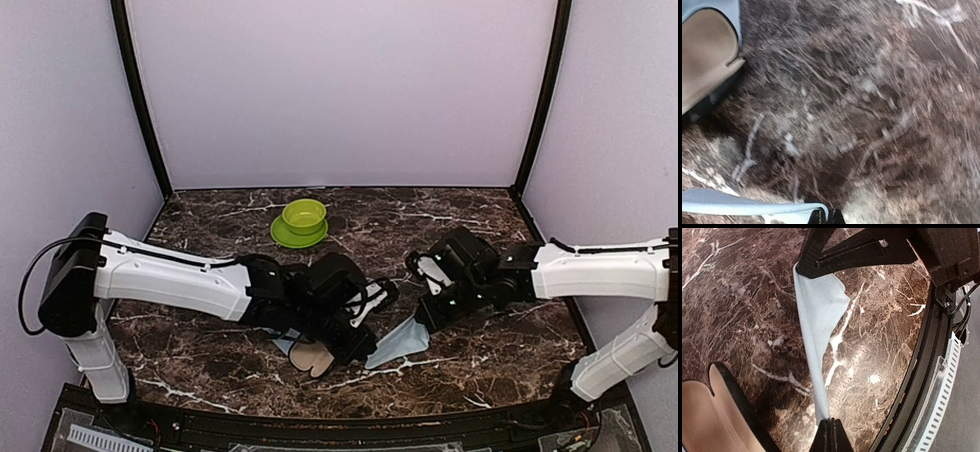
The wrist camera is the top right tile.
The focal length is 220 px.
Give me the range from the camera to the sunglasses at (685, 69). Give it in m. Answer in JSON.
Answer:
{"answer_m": 0.179}
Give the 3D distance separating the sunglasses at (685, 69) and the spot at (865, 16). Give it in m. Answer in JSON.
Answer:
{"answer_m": 0.179}
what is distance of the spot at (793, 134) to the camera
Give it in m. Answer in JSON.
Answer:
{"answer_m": 0.176}
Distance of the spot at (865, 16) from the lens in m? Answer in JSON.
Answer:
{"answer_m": 0.170}
